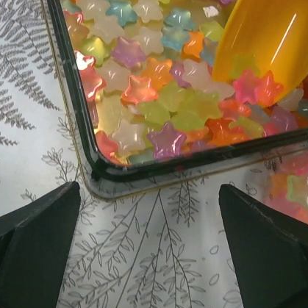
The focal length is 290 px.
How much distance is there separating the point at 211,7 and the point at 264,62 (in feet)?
0.211

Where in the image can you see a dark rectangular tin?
[92,169]

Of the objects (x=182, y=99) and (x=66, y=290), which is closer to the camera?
(x=66, y=290)

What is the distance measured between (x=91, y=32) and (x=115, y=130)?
68 mm

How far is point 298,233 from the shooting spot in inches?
3.27

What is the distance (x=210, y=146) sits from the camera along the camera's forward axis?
168 millimetres

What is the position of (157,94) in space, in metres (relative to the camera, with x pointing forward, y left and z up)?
(0.176, -0.002, 0.036)

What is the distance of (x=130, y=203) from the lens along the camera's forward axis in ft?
0.521

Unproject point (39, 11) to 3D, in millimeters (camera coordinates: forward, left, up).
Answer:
(187, 75, 93)

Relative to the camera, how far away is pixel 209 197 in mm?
172

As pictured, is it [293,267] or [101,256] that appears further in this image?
[101,256]

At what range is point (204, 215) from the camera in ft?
0.550

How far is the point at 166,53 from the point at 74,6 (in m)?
0.066

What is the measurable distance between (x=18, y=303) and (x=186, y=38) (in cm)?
17.8

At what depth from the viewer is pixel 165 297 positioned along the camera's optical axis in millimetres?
147

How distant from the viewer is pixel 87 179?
15.7 cm

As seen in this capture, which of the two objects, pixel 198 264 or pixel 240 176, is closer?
pixel 198 264

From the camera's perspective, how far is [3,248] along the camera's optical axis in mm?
75
